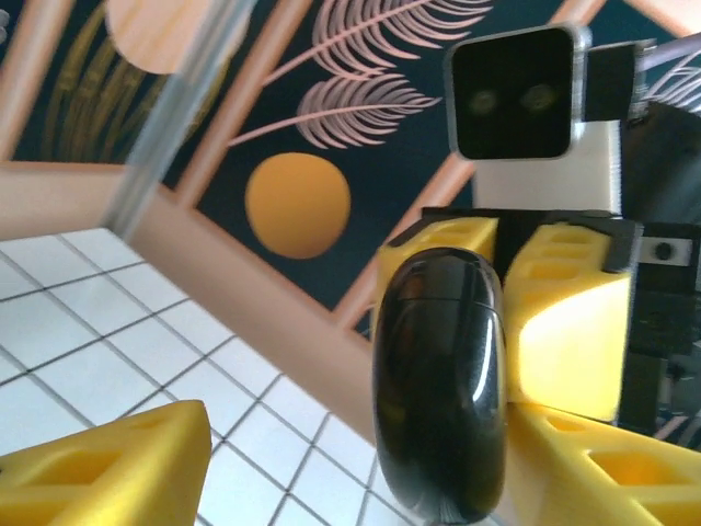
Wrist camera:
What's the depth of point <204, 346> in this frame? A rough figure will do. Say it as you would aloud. six hundred forty-eight millimetres
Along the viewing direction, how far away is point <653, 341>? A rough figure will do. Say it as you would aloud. one hundred thirty-nine millimetres
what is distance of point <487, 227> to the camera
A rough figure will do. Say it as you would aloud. one hundred thirty-eight millimetres
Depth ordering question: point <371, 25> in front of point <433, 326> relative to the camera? no
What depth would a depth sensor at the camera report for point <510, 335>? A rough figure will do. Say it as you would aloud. eighty-seven millimetres
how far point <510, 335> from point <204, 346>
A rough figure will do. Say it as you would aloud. six hundred twenty-three millimetres
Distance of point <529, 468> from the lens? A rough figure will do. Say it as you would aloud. seventy-eight millimetres
